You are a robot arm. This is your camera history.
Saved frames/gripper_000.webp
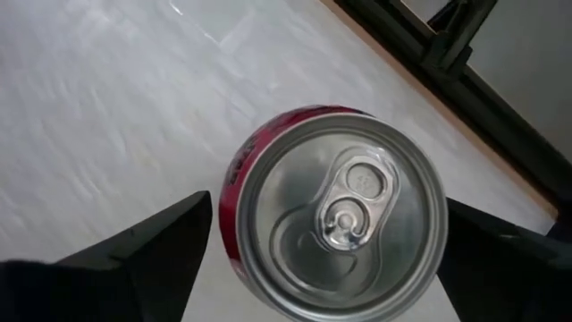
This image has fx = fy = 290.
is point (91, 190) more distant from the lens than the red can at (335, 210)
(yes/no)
yes
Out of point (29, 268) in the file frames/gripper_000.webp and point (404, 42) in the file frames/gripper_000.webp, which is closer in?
That would be point (29, 268) in the file frames/gripper_000.webp.
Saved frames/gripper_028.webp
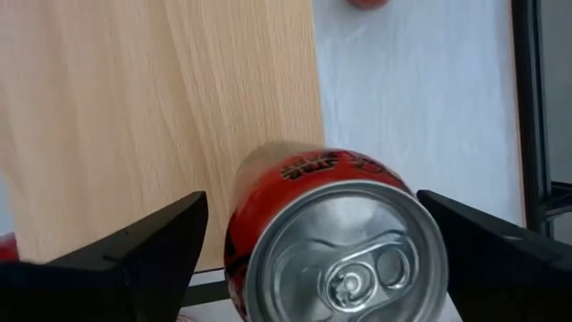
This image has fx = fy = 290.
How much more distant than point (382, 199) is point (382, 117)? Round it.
It's 11 inches deeper.
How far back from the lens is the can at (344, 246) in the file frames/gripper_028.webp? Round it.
I'd estimate 3 inches.
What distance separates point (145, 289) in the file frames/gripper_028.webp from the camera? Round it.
That's 3 inches.
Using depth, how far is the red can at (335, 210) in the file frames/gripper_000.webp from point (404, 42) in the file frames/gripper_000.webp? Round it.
They're about 7 inches apart.
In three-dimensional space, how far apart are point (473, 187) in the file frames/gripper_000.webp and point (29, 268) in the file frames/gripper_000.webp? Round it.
About 9 inches apart.
